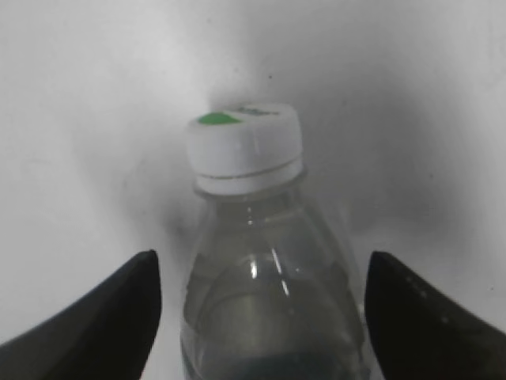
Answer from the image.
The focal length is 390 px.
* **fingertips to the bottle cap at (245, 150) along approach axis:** 1.1 centimetres
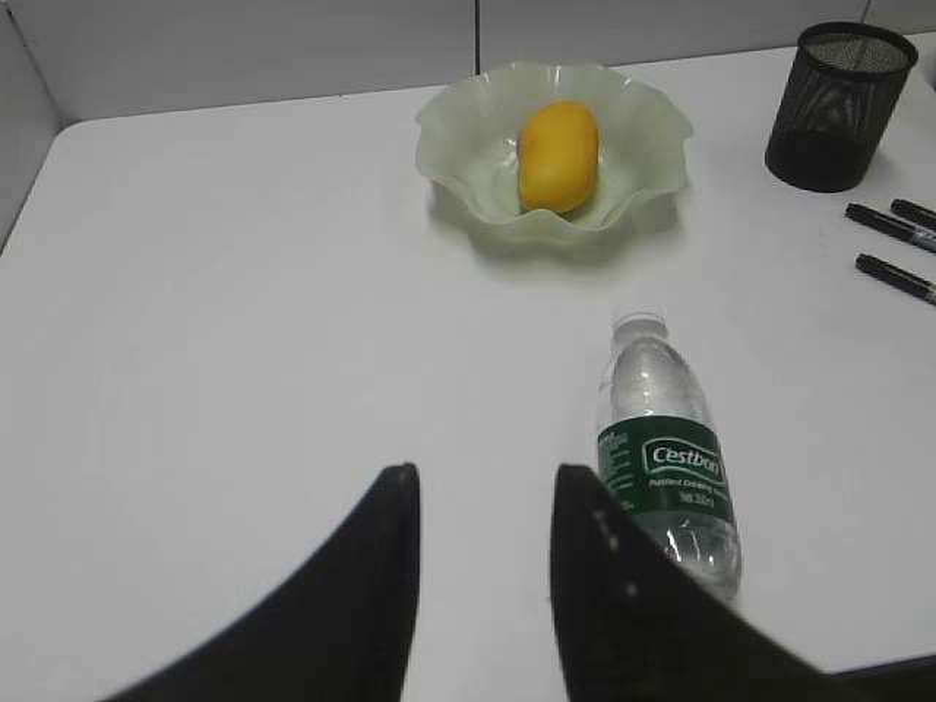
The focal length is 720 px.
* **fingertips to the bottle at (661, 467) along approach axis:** 19.5 centimetres
